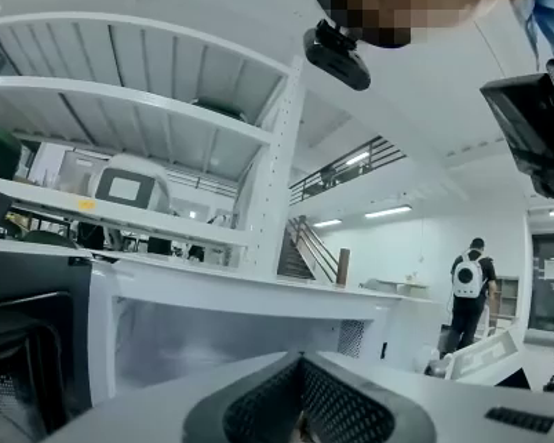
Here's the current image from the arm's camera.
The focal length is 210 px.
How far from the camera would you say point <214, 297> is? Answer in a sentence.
Seen from the camera, point <214, 297> lies at a depth of 0.16 metres.
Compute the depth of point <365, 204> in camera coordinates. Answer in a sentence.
In this image, the depth of point <365, 204> is roughly 4.80 metres.
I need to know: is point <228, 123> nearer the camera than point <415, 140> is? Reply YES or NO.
YES
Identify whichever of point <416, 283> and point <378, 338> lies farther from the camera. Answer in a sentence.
Out of point <416, 283> and point <378, 338>, the one further from the camera is point <416, 283>.
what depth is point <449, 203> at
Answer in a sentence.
Measured from the camera, point <449, 203> is 3.19 metres away.
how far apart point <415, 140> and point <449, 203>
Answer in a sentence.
Taking depth into account, point <415, 140> and point <449, 203> are 1.94 metres apart.
